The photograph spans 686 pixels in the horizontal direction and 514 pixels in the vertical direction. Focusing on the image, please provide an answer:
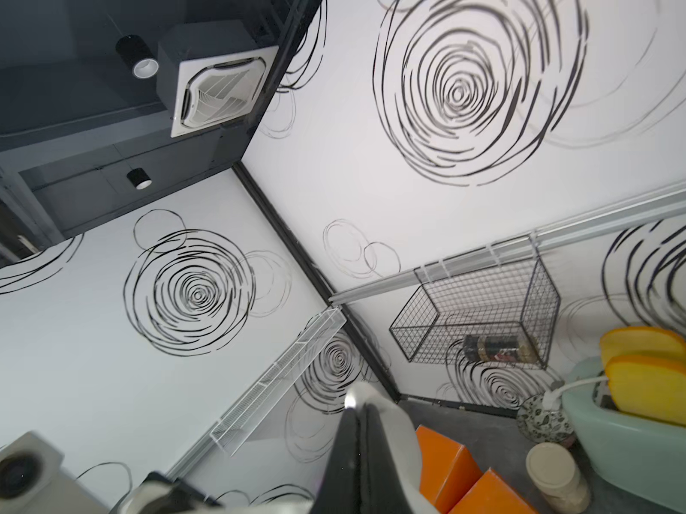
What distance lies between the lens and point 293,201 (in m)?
0.885

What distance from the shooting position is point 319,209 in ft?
2.720

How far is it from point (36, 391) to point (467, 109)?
962 mm

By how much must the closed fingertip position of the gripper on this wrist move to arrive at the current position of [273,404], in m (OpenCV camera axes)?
(-0.183, 0.305, 0.660)

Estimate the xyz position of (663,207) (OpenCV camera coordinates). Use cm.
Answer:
(40.9, -5.8, 34.3)

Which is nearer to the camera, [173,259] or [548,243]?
[548,243]

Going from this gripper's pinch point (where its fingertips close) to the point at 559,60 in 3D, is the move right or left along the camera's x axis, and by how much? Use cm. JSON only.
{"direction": "right", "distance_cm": 27.5}

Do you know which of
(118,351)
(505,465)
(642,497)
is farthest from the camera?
(118,351)

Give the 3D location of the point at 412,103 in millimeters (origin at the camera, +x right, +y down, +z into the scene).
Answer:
(124, -254, 504)

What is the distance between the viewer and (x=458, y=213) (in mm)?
560

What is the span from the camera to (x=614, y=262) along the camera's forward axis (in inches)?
17.27

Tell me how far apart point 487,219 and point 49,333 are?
928 millimetres

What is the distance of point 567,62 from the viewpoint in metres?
0.352

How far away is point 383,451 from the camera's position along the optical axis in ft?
0.236

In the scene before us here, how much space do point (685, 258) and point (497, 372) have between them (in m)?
0.455

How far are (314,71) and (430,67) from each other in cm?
25.6

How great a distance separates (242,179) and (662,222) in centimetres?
97.1

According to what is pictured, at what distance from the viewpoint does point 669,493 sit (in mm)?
393

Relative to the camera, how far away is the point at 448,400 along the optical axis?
89.5cm

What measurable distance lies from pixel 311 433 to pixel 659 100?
1002mm

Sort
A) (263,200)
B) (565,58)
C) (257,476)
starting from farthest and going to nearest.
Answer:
(263,200)
(257,476)
(565,58)

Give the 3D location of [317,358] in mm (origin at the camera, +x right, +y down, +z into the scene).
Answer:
(-82, 313, 957)

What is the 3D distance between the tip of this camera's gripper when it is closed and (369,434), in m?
0.018

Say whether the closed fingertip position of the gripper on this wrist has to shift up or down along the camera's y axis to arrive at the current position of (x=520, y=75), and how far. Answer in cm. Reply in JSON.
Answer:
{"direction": "up", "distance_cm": 28.8}

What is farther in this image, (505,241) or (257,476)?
(257,476)

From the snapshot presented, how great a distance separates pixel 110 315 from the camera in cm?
70.3

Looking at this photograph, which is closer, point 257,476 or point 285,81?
point 285,81
